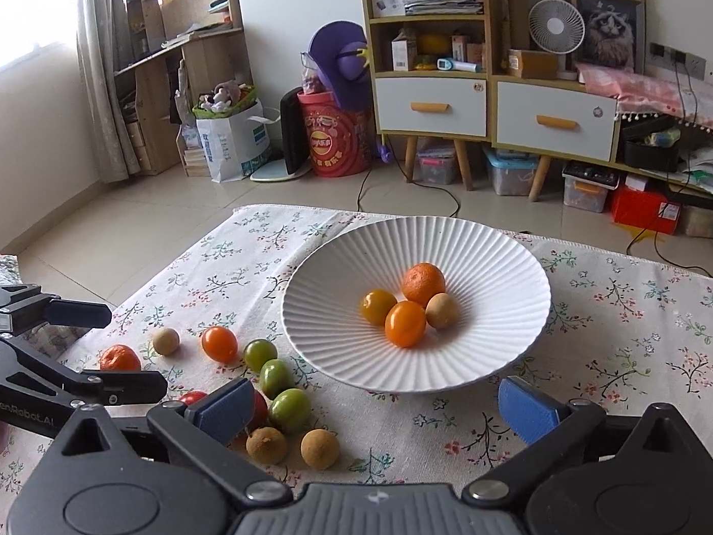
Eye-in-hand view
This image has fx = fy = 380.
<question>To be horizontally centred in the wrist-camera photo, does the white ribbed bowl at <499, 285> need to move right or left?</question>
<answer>left</answer>
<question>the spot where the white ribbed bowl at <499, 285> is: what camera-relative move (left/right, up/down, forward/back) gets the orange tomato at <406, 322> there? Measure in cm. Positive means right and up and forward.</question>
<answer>[8, 3, 3]</answer>
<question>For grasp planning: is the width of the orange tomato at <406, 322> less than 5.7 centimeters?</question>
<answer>Yep.</answer>
